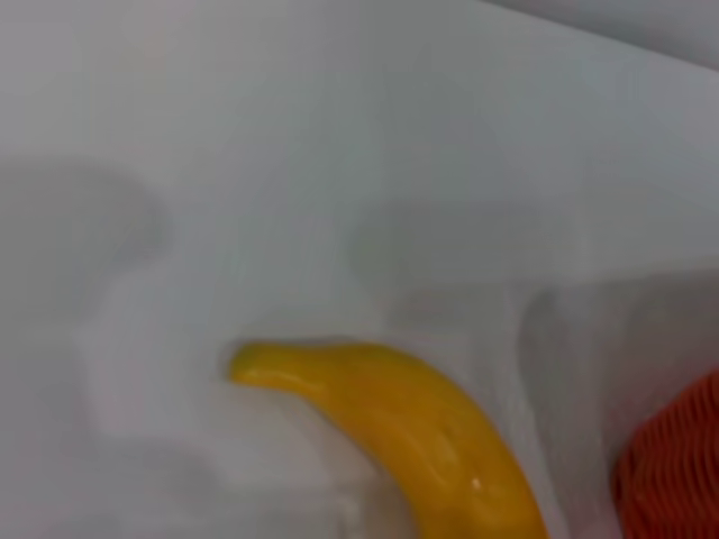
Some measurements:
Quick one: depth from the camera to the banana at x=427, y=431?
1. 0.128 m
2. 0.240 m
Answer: 2
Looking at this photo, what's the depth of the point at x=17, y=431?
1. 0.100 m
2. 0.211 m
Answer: 2
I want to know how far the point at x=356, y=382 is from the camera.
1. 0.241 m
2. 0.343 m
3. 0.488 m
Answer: 1
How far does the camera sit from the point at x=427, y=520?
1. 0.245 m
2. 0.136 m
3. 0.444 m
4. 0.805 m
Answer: 1
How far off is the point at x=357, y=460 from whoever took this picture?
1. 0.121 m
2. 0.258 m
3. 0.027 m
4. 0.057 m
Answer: 2
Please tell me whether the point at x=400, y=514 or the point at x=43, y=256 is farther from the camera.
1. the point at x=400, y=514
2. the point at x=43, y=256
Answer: 1
